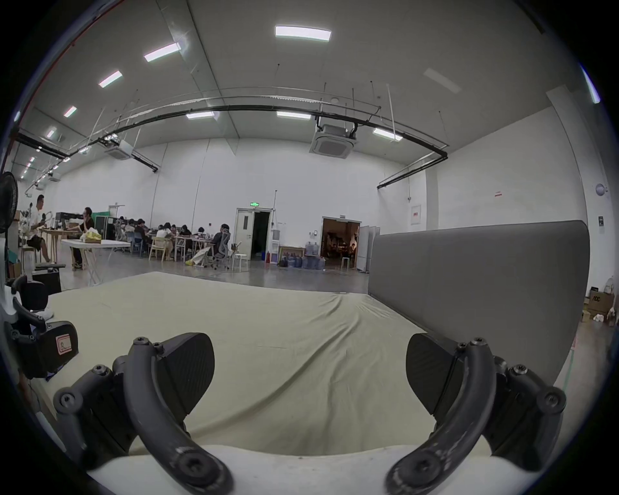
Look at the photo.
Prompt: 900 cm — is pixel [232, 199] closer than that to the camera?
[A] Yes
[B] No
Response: [A]

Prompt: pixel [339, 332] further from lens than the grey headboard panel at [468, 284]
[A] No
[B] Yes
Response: [B]

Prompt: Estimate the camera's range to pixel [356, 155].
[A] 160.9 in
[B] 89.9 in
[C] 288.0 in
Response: [C]

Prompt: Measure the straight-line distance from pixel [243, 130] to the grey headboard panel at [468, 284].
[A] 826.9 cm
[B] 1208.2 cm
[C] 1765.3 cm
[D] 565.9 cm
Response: [A]

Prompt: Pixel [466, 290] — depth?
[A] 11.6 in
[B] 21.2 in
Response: [B]

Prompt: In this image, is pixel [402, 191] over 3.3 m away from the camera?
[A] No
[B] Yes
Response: [B]

